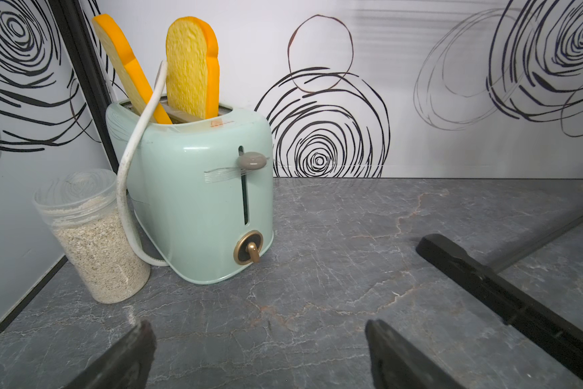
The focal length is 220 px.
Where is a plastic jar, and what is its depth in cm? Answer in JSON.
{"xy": [75, 202], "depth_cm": 18.8}
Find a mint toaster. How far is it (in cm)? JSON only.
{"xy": [200, 174], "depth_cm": 19.4}
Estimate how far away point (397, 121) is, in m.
0.471
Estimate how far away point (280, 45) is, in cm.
40.6
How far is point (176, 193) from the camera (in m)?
0.198
